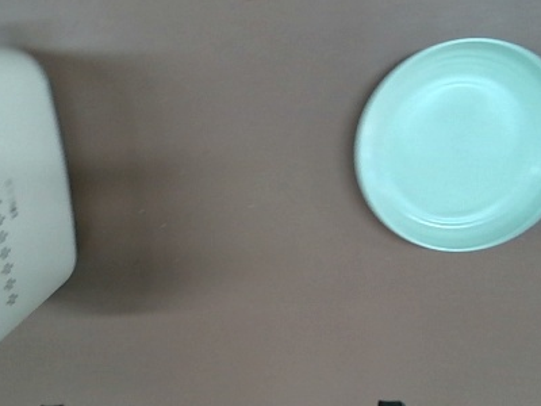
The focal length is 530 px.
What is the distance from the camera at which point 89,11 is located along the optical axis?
0.497 m

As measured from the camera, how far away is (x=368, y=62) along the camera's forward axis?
0.500 m

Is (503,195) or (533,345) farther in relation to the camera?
(533,345)

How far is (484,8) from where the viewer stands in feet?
1.590

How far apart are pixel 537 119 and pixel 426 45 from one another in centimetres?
12.6

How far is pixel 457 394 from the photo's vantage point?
1.909ft

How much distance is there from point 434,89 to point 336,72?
0.094 metres

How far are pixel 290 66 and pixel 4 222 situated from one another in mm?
287

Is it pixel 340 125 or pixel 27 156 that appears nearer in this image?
pixel 27 156

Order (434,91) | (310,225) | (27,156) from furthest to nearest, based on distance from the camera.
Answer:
(310,225)
(434,91)
(27,156)

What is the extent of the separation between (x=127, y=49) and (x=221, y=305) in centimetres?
27.9

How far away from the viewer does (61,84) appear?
515 millimetres

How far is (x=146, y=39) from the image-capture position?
50.2cm

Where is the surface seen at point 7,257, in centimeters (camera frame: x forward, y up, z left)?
(40.4, -4.3, 20.7)

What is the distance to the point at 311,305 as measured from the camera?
0.563m

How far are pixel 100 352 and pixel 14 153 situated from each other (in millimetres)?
269

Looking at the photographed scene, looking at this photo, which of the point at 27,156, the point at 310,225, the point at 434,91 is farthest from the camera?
the point at 310,225

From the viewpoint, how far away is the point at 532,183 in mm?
510

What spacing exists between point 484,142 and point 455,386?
0.271 m

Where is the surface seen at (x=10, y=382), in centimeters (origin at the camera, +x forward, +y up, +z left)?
(60.3, -21.2, 30.8)

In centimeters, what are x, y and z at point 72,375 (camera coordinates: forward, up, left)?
(59.7, -20.1, 23.1)

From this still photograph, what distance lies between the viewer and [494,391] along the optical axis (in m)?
0.580
